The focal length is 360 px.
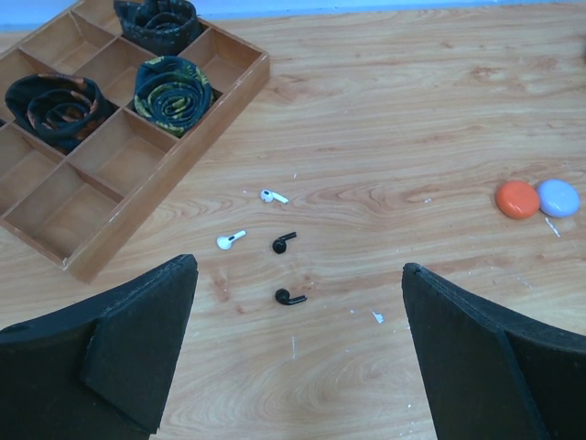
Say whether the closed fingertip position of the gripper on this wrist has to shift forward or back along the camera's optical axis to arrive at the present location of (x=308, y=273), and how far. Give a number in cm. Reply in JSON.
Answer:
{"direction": "forward", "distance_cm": 23.8}

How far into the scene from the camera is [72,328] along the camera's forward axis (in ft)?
0.244

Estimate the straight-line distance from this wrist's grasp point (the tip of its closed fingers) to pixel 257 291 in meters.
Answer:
0.237

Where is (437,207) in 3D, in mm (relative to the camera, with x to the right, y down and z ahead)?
(168, -19, 433)

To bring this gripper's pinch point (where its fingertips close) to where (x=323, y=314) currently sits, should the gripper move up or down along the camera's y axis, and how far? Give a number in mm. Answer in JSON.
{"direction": "down", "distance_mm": 76}

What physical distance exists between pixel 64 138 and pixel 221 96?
17.4 centimetres

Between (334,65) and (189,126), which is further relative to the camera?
(334,65)

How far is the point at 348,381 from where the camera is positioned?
34.5cm

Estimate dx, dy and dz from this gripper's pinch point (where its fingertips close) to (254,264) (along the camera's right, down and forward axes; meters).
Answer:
(-0.047, 0.026, 0.239)

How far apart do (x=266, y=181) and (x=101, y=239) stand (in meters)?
0.189

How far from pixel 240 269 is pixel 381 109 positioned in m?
0.292

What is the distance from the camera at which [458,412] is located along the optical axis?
95 millimetres

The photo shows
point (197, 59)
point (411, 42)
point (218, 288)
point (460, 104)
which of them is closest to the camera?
point (218, 288)

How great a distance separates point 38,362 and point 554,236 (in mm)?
509

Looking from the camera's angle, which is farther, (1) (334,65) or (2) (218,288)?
(1) (334,65)

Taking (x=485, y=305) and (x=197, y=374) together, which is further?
(x=197, y=374)

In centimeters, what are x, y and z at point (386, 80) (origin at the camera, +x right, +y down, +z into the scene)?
(12.8, -20.8, 51.7)

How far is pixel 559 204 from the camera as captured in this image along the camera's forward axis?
42.3 cm

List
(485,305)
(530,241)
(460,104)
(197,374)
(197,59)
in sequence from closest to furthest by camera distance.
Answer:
(485,305) < (197,374) < (530,241) < (197,59) < (460,104)

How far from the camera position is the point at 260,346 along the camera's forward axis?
0.353m

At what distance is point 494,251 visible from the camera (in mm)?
413

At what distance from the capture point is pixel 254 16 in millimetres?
566

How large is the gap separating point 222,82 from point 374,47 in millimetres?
239

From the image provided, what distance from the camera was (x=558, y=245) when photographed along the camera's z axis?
16.63 inches

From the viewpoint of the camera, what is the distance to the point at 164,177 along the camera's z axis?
0.391 m

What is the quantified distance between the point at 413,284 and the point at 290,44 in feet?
1.635

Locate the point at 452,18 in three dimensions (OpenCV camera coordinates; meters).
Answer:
(0.256, -0.339, 0.586)
